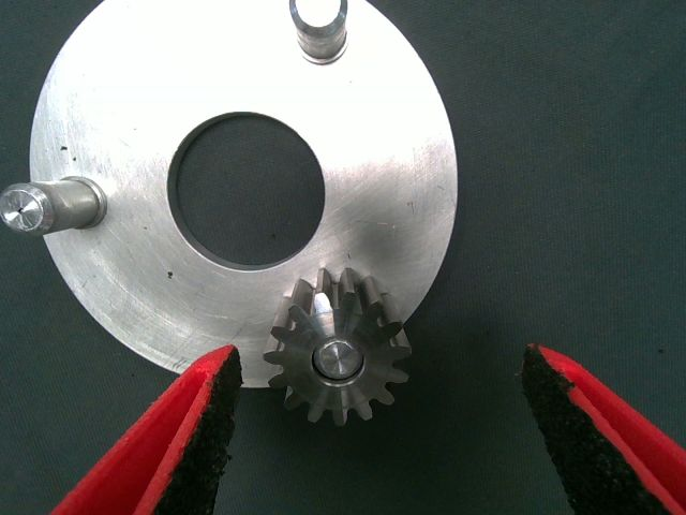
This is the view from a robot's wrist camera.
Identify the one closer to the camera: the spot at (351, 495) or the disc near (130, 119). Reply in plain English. The disc near (130, 119) is in front.
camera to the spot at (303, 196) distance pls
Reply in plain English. It's 13.9cm away.
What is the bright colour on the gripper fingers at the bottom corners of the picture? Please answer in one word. Red
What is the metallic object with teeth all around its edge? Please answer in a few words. A metal gear
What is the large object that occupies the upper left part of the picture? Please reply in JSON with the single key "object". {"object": "round metal plate with a central hole"}
